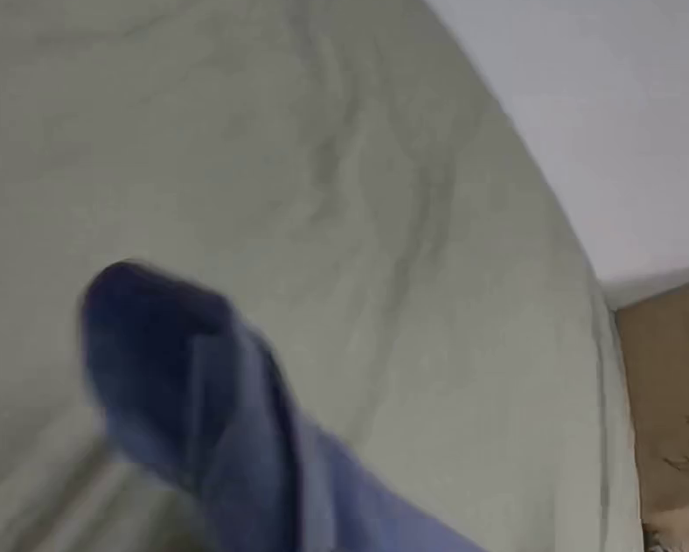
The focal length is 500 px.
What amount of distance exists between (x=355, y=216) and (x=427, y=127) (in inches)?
9.35

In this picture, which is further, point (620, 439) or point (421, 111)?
point (620, 439)

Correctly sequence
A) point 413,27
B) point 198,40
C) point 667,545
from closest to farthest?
1. point 198,40
2. point 413,27
3. point 667,545

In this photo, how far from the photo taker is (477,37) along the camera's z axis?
0.888 meters

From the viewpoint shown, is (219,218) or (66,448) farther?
(219,218)

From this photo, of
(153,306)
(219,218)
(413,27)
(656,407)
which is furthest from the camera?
(656,407)

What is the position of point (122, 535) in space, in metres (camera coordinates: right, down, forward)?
(-0.070, 0.082, 0.132)

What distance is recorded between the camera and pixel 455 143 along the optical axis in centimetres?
56.7

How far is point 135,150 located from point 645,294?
4.484ft

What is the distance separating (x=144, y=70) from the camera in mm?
221

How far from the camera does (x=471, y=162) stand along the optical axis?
0.587 m

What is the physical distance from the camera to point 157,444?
11.2cm

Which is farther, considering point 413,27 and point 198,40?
point 413,27

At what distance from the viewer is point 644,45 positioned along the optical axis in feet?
2.654

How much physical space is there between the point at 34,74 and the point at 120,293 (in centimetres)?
12.6

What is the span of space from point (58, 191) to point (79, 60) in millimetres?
74

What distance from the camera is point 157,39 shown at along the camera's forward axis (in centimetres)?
23.8

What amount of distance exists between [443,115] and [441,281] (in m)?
0.283

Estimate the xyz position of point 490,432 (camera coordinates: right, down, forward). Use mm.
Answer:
(115, 117, 362)

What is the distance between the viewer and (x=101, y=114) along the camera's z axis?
7.54 inches

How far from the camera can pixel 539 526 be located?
385 mm

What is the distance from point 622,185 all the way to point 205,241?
1.090 metres

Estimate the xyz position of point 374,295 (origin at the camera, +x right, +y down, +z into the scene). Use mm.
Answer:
(18, 11, 297)
